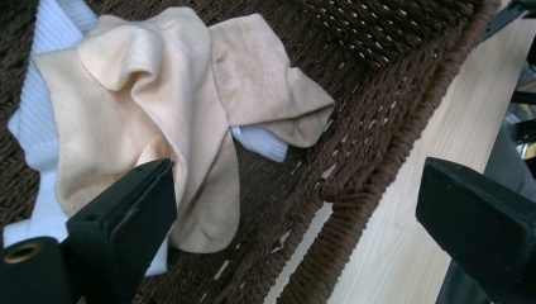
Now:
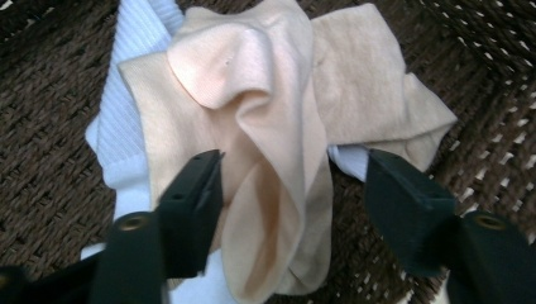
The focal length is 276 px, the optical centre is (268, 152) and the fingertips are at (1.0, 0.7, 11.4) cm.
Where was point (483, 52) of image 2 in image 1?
[358, 52]
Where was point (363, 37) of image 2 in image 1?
[252, 39]
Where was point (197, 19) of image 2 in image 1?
[105, 24]
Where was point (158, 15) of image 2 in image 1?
[75, 22]
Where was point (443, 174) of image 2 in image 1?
[320, 144]
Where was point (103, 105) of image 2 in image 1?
[22, 96]
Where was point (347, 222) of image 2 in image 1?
[254, 191]
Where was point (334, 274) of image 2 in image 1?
[245, 235]
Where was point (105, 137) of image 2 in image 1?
[26, 123]
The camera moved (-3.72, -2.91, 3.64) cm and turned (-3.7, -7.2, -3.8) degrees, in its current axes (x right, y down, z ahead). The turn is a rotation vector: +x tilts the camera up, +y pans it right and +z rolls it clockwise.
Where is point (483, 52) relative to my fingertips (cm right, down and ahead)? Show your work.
Same point in image 1: (358, 52)
Lens distortion: small
Without the rotation = (358, 52) rotated by (3.7, 7.2, 3.8) degrees = (409, 33)
Shift in x = 409 - 483 = -74 px
Pixels from centre = 409 - 268 = 141 px
Depth = (focal length * move right - pixels from centre * move ahead) / shift = (276 * (-3.72) - 141 * 3.64) / (-74) = (-1026.72 - 513.24) / (-74) = -1539.96 / (-74) = 20.8 cm
Right of the camera ≈ 16.5 cm
Down from the camera ≈ -7.6 cm
Offset = (right, down, depth) - fingertips = (16.5, -7.6, 20.8) - (1.0, 0.7, 11.4) = (15.5, -8.3, 9.4) cm
Between the fingers? no
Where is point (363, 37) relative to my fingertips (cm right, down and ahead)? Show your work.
Same point in image 1: (252, 39)
Lens distortion: small
Without the rotation = (252, 39) rotated by (3.7, 7.2, 3.8) degrees = (295, 18)
Shift in x = 295 - 363 = -68 px
Pixels from centre = 295 - 268 = 27 px
Depth = (focal length * move right - pixels from centre * move ahead) / shift = (276 * (-3.72) - 27 * 3.64) / (-68) = (-1026.72 - 98.28) / (-68) = -1125 / (-68) = 16.5 cm
Right of the camera = (x - centre x) * depth / focal length = (363 - 268) * 16.5 / 276 = 5.7 cm
Down from the camera = (y - centre y) * depth / focal length = (37 - 152) * 16.5 / 276 = -6.9 cm
Offset = (right, down, depth) - fingertips = (5.7, -6.9, 16.5) - (1.0, 0.7, 11.4) = (4.7, -7.6, 5.1) cm
Between the fingers? no
